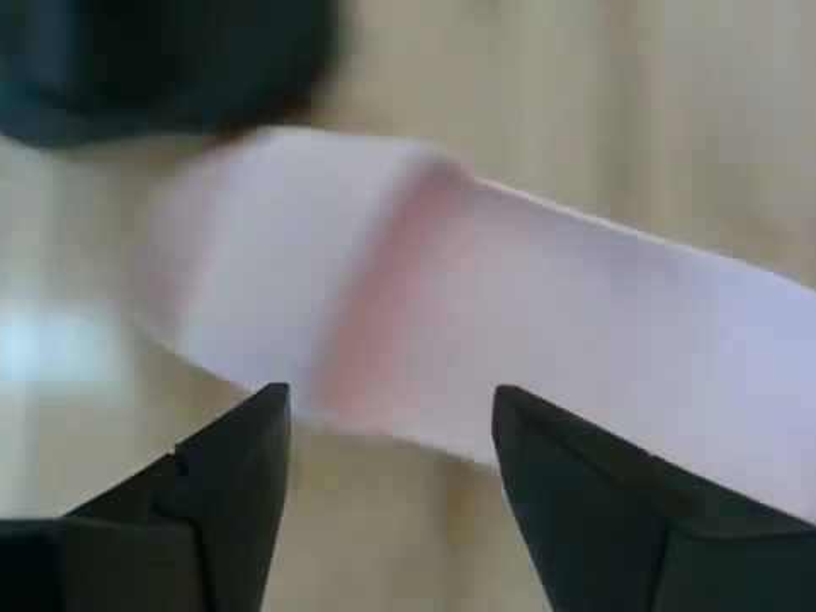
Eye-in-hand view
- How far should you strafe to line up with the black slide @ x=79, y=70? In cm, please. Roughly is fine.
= 14 to the left
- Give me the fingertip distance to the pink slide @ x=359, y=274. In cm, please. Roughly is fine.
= 10
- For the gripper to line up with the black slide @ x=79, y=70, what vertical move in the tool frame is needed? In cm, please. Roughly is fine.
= 7 up
